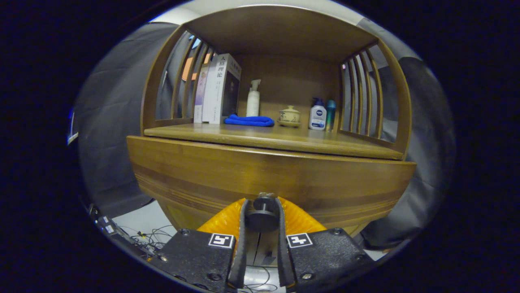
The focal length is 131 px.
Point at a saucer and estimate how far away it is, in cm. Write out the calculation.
Position in the image: (290, 125)
Endpoints: (279, 122), (300, 125)
Size in pixels = √((300 - 279)² + (125 - 122)²) = 21 px
True size ≈ 7.0 cm
Depth = focal length · true size / size in pixels = 131 · 7.0 / 21 = 43.7 cm
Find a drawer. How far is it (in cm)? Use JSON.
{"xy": [252, 175], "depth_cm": 14.8}
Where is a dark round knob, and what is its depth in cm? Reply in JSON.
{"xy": [263, 215], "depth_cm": 10.5}
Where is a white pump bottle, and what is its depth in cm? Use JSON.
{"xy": [317, 115], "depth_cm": 43.7}
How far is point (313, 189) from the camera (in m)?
0.145
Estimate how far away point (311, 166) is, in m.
0.140
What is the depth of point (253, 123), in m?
0.350
